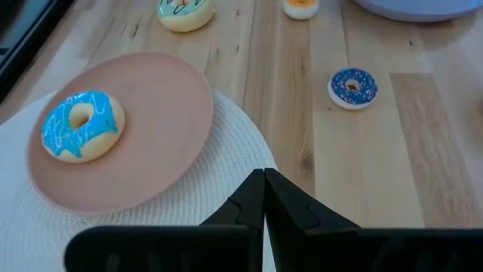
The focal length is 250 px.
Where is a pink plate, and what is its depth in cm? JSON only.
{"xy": [158, 87], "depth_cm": 28.9}
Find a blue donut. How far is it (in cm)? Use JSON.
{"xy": [63, 137], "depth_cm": 23.4}
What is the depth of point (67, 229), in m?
0.223
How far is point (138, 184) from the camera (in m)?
0.233
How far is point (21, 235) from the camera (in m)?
0.225
